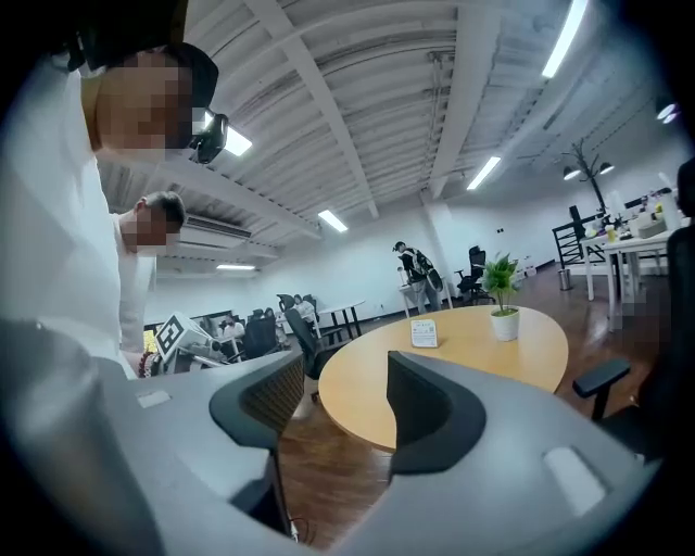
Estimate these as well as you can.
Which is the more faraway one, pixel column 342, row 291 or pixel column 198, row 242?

pixel column 342, row 291

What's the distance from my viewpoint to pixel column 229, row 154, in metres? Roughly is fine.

1.7

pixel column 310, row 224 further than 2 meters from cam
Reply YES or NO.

YES

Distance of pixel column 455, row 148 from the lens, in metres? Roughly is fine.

2.0

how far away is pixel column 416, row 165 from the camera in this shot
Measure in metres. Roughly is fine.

3.1

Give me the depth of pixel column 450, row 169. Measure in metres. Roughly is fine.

2.7

